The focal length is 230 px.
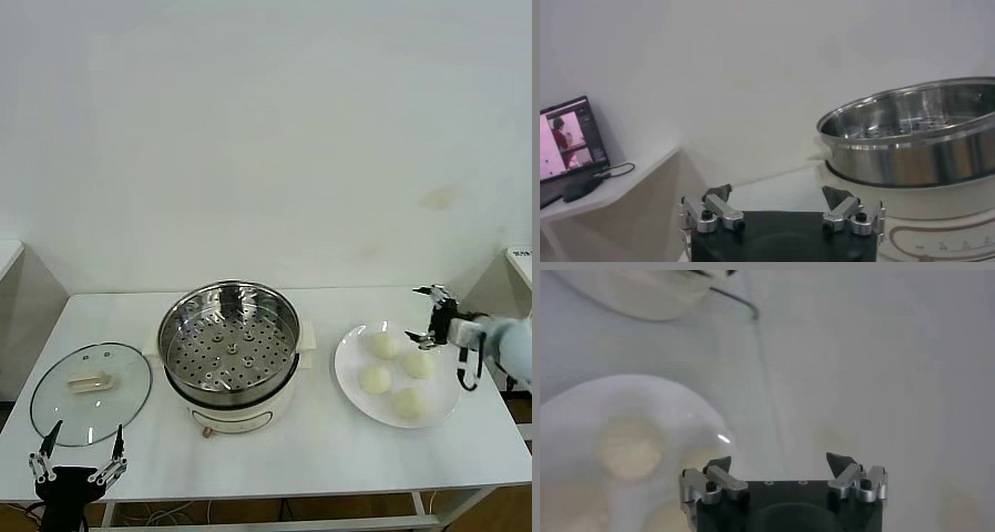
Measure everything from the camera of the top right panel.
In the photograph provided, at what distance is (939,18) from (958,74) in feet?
0.56

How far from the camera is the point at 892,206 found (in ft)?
1.09

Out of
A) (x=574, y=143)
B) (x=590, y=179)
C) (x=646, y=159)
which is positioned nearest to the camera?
(x=590, y=179)

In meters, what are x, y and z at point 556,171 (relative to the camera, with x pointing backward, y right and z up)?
(-0.843, -0.774, -0.145)

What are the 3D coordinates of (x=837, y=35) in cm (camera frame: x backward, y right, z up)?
(-68.9, 20.4, 28.5)

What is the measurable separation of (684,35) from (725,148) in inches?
15.36

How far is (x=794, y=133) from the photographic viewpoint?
780mm

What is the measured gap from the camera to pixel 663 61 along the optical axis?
2.506ft

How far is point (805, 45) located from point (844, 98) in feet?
0.67

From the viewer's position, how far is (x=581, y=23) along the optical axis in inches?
29.95

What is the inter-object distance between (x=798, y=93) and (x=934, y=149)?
50.2 centimetres

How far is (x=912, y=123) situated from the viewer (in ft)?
1.60

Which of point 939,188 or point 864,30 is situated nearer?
point 939,188

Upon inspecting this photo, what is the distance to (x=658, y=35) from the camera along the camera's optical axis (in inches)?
29.35

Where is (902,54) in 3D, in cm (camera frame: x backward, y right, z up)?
(-68.0, 39.2, 22.6)

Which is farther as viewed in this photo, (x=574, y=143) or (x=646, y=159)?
(x=574, y=143)

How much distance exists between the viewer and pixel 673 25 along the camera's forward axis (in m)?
0.73

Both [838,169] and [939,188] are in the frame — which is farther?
[838,169]

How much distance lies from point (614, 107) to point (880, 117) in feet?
2.80

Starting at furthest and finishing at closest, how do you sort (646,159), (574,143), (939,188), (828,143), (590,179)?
(574,143) → (646,159) → (590,179) → (828,143) → (939,188)

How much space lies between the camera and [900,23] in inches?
25.91

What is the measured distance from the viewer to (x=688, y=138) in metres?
0.82

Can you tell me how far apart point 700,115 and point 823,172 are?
1.658 ft
